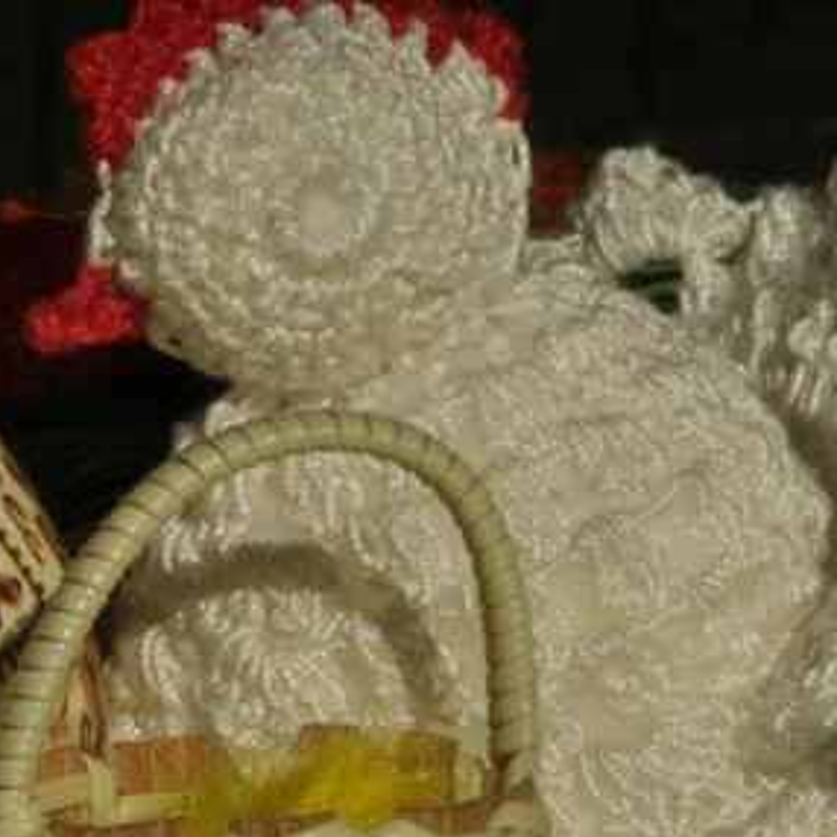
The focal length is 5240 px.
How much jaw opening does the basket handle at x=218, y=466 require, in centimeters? The estimated width of the basket handle at x=218, y=466 is 3.3 cm.
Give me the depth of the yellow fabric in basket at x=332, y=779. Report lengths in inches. The distance between the lens and the yellow fabric in basket at x=332, y=779 is 14.5 in.
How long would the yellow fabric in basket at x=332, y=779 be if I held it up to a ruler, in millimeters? The span of the yellow fabric in basket at x=332, y=779 along its longest direction is 22 mm.
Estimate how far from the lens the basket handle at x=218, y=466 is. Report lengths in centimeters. The basket handle at x=218, y=466 appears at a camera distance of 35.9 cm.
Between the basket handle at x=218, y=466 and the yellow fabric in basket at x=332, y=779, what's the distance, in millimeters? The Euclidean distance from the basket handle at x=218, y=466 to the yellow fabric in basket at x=332, y=779 measures 26 mm.
